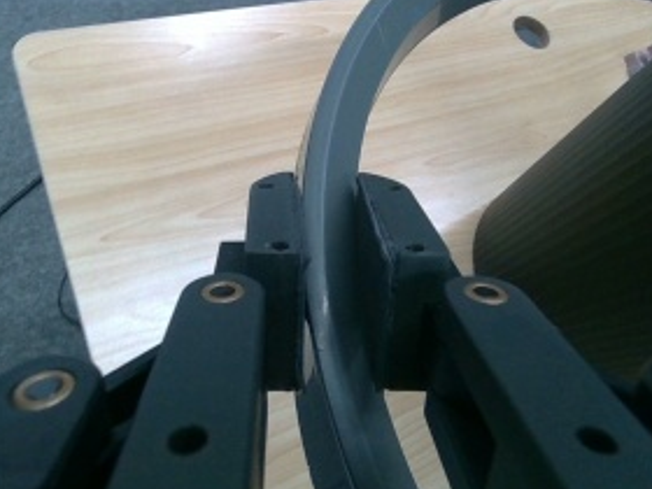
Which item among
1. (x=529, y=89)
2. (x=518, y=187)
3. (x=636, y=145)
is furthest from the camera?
(x=529, y=89)

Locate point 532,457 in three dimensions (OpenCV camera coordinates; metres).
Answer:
(0.021, 0.022, 0.053)

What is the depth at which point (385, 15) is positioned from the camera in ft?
0.420

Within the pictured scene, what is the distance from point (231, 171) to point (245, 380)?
1.224 ft

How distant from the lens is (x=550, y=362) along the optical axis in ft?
0.209

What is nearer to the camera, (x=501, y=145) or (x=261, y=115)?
(x=261, y=115)

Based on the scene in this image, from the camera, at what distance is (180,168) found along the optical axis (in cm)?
40.4

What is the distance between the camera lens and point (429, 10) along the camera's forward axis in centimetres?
13.6

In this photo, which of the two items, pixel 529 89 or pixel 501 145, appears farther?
pixel 529 89

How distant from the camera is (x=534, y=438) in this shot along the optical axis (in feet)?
0.174

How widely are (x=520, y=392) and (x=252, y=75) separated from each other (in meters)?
0.447

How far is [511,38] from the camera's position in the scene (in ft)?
1.928

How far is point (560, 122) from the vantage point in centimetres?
55.6

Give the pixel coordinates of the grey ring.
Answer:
(350,164)

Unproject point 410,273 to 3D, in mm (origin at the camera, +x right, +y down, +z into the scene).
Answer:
(13, 5, 82)

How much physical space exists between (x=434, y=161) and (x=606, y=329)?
210mm

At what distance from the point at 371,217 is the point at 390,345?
0.076 feet

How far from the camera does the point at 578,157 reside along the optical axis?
1.149ft
